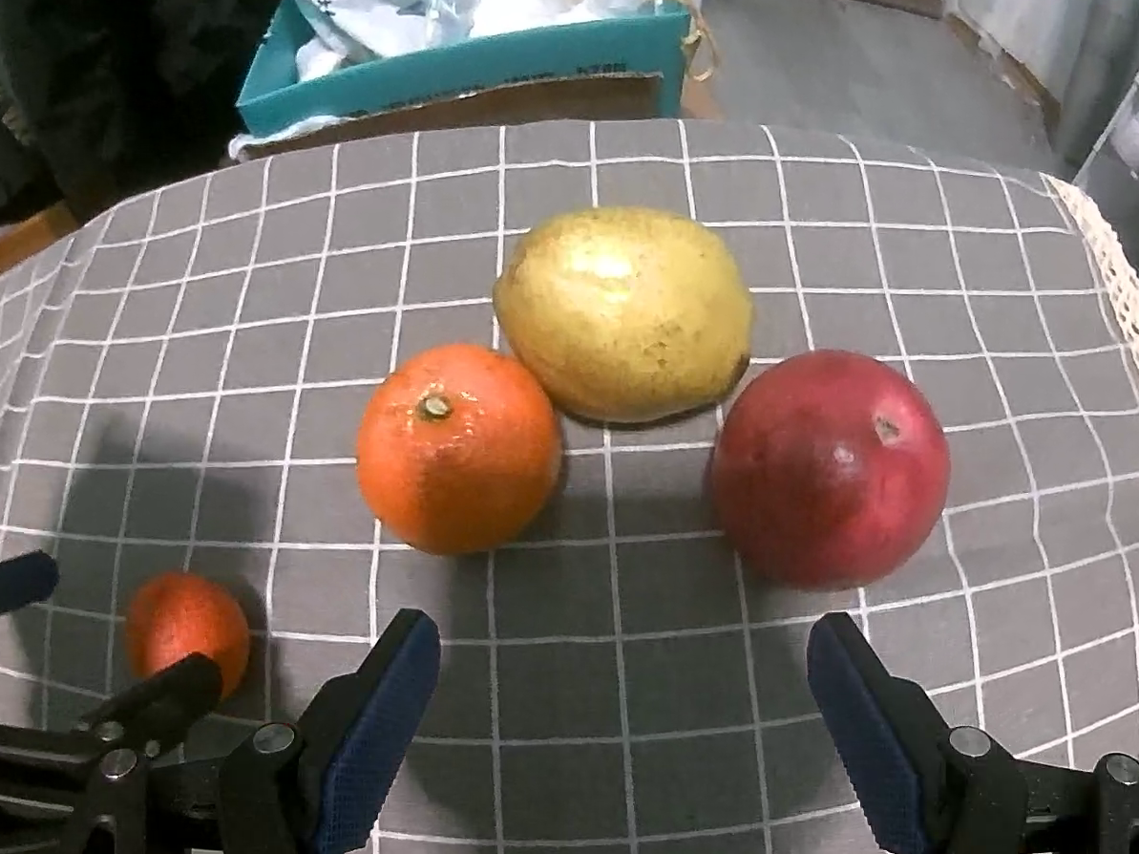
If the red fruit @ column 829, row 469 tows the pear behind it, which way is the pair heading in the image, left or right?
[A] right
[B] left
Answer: A
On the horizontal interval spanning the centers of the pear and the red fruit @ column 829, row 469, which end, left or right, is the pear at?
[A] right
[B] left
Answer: B
